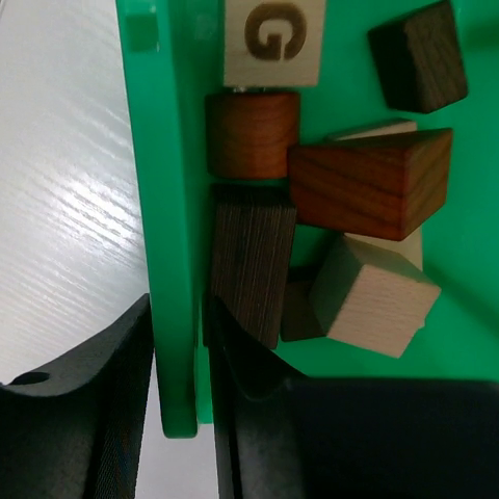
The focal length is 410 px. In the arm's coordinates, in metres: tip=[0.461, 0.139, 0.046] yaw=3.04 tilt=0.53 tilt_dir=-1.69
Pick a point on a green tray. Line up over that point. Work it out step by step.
Green tray: pixel (161, 125)
Spot straight below the gripper: (179, 300)
Error right in the picture ~ -0.002 m
Error up in the picture ~ 0.064 m
Picture right, in the arm's axes = (cos(yaw), sin(yaw)) = (cos(3.04), sin(3.04)) = (-0.995, 0.101)
Picture up, in the arm's axes = (-sin(yaw), cos(yaw)) = (-0.101, -0.995)
Move = error right * picture right + error up * picture up = -0.002 * (-0.995, 0.101) + 0.064 * (-0.101, -0.995) = (-0.004, -0.064) m
Target = tip + move = (0.461, 0.139) + (-0.004, -0.064) = (0.457, 0.075) m
Length of the move = sqrt((-0.004)**2 + (-0.064)**2) = 0.064 m
Lined up before the move (within 0.02 m)? 0.064 >= 0.02, so no
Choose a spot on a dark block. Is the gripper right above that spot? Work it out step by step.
Dark block: pixel (252, 265)
Spot straight below the gripper: (179, 300)
Error right in the picture ~ 0.027 m
Error up in the picture ~ 0.011 m
Picture right, in the arm's axes = (cos(yaw), sin(yaw)) = (cos(3.04), sin(3.04)) = (-0.995, 0.101)
Picture up, in the arm's axes = (-sin(yaw), cos(yaw)) = (-0.101, -0.995)
Move = error right * picture right + error up * picture up = 0.027 * (-0.995, 0.101) + 0.011 * (-0.101, -0.995) = (-0.028, -0.008) m
Target = tip + move = (0.461, 0.139) + (-0.028, -0.008) = (0.433, 0.131) m
Length of the move = sqrt((-0.028)**2 + (-0.008)**2) = 0.029 m
Lined up (within 0.02 m)? 0.029 >= 0.02, so no
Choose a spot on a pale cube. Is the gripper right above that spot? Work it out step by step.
Pale cube: pixel (374, 296)
Spot straight below the gripper: (179, 300)
Error right in the picture ~ 0.073 m
Error up in the picture ~ 0.000 m
Picture right, in the arm's axes = (cos(yaw), sin(yaw)) = (cos(3.04), sin(3.04)) = (-0.995, 0.101)
Picture up, in the arm's axes = (-sin(yaw), cos(yaw)) = (-0.101, -0.995)
Move = error right * picture right + error up * picture up = 0.073 * (-0.995, 0.101) + 0.000 * (-0.101, -0.995) = (-0.073, 0.007) m
Target = tip + move = (0.461, 0.139) + (-0.073, 0.007) = (0.388, 0.146) m
Length of the move = sqrt((-0.073)**2 + 0.007**2) = 0.073 m
Lined up (within 0.02 m)? 0.073 >= 0.02, so no
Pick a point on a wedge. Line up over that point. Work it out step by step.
Wedge: pixel (371, 185)
Spot straight below the gripper: (179, 300)
Error right in the picture ~ 0.064 m
Error up in the picture ~ 0.043 m
Picture right, in the arm's axes = (cos(yaw), sin(yaw)) = (cos(3.04), sin(3.04)) = (-0.995, 0.101)
Picture up, in the arm's axes = (-sin(yaw), cos(yaw)) = (-0.101, -0.995)
Move = error right * picture right + error up * picture up = 0.064 * (-0.995, 0.101) + 0.043 * (-0.101, -0.995) = (-0.068, -0.036) m
Target = tip + move = (0.461, 0.139) + (-0.068, -0.036) = (0.393, 0.103) m
Length of the move = sqrt((-0.068)**2 + (-0.036)**2) = 0.077 m
Lined up before the move (within 0.02 m)? 0.077 >= 0.02, so no
